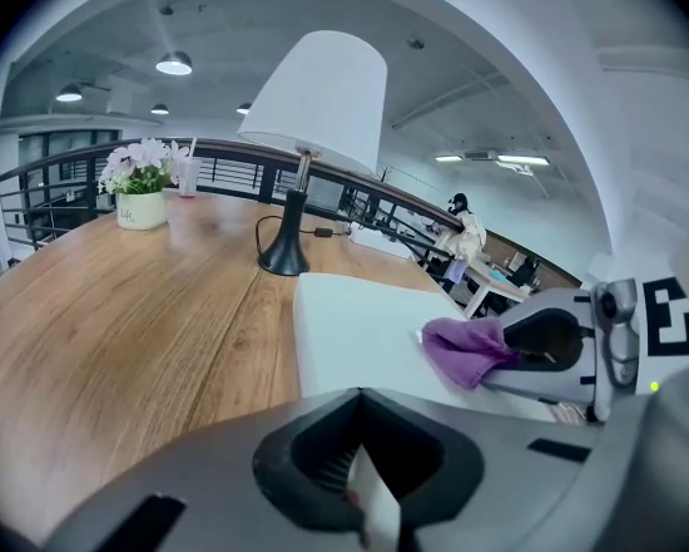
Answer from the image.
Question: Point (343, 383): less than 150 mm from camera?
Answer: Yep

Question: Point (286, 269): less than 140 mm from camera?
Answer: Nope

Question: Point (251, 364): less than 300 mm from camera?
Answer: Yep

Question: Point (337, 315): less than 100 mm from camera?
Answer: Nope

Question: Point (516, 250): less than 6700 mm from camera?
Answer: Yep

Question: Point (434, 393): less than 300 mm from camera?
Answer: Yep

